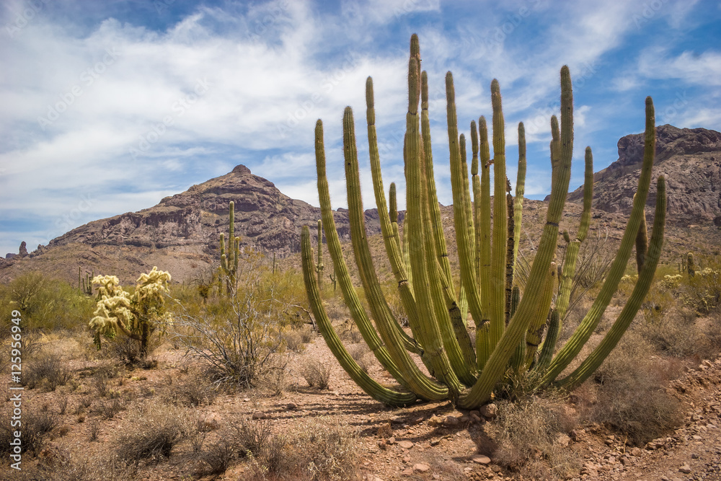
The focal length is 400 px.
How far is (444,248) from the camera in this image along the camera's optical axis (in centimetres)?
575

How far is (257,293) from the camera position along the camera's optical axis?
29.3 ft

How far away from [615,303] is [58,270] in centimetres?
5945

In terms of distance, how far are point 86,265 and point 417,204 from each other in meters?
67.1

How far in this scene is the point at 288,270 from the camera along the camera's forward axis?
62.1 feet

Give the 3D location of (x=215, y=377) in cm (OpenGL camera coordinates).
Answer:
(-256, -242, -705)

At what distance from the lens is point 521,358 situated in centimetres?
496

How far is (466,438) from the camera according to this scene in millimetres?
4262

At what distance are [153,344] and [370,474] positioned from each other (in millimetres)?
7157

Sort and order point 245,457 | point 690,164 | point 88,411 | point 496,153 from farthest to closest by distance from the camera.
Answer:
1. point 690,164
2. point 88,411
3. point 496,153
4. point 245,457

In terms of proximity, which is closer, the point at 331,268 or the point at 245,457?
the point at 245,457

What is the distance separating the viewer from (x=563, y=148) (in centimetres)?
418

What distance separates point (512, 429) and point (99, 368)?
26.0 ft

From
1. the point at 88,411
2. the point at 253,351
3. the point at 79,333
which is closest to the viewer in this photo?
the point at 88,411

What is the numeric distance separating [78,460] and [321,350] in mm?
6338

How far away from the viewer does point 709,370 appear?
5.78 metres

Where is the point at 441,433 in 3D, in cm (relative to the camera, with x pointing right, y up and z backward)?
(90, -213, -441)

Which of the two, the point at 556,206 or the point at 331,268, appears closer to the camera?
the point at 556,206

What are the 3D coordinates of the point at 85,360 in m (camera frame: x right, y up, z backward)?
(-6.16, -2.68, -8.93)

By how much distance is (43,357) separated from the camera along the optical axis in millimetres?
7996

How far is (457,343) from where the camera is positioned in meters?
5.09

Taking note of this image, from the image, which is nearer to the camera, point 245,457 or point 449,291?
point 245,457

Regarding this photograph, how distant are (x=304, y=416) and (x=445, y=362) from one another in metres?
1.96
